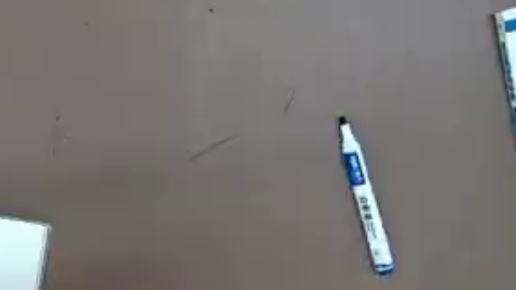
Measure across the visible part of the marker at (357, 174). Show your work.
Real span ≈ 13.8 cm
Opposite edges: (341, 116), (387, 275)
Span in pixels = √((387 - 341)² + (275 - 116)²) = 166 px
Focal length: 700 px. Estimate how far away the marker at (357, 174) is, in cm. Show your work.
Depth = focal length · real span / span in pixels = 700 · 13.8 / 166 = 58.2 cm
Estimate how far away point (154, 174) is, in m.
0.589
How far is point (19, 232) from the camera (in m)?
0.587
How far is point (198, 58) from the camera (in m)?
0.577
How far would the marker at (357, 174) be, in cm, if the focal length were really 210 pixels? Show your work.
Depth = focal length · real span / span in pixels = 210 · 13.8 / 166 = 17.5 cm
